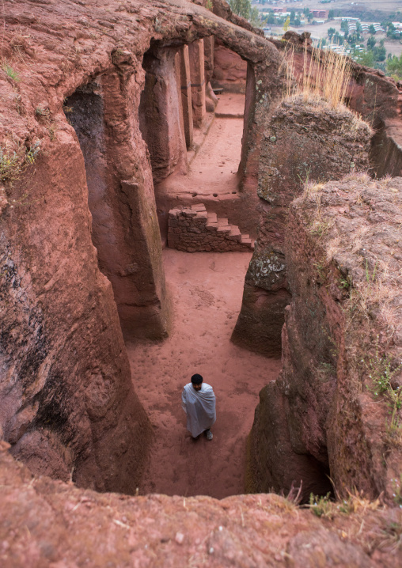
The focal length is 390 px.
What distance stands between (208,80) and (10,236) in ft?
47.3

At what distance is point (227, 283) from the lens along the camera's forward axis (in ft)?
23.9

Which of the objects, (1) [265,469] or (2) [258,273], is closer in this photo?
(1) [265,469]

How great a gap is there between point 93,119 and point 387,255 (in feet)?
11.5

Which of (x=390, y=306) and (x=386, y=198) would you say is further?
(x=386, y=198)

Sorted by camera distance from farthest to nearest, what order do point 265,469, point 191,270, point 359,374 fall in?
point 191,270 > point 265,469 > point 359,374

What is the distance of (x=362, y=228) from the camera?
2.72 meters

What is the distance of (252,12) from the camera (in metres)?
21.7

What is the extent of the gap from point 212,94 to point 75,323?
13556 mm

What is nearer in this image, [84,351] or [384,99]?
[84,351]

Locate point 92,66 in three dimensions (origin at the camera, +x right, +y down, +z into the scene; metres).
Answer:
(-1.00, -2.02, 3.59)

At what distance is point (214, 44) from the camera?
48.0 feet

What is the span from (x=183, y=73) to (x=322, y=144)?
5.86m

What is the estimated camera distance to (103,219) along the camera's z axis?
16.1 feet

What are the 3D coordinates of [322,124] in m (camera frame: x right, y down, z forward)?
(1.39, -1.83, 4.42)

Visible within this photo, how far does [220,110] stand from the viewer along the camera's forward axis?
46.8 ft

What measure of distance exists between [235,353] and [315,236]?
3347 millimetres

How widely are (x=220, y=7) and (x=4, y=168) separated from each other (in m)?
9.88

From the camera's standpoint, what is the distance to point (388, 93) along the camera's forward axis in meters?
8.77

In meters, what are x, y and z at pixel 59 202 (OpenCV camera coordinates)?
(-1.00, -0.58, 2.74)

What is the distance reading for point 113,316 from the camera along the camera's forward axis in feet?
11.7

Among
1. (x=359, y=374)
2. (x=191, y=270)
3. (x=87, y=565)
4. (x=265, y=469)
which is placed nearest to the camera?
(x=87, y=565)

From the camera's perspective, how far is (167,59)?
703 centimetres
